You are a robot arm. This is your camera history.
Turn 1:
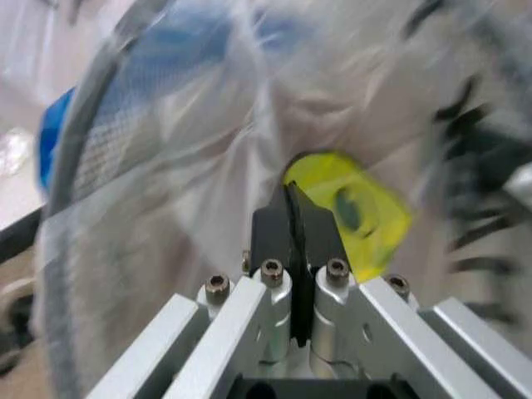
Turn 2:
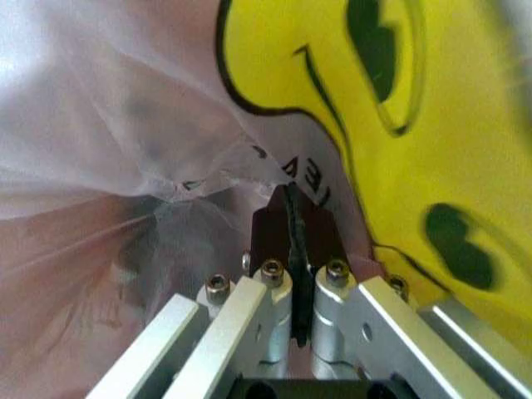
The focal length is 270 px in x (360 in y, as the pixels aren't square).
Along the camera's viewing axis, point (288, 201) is 13 cm out.
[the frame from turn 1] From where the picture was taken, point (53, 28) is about 23 cm away.
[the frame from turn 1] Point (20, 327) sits 40 cm from the camera.
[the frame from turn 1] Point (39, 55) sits 22 cm from the camera.
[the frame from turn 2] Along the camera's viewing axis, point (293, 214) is 12 cm out.
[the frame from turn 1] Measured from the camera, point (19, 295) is 42 cm away.
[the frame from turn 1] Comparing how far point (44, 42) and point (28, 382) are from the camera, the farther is point (28, 382).
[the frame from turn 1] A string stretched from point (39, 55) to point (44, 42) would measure 1 cm.
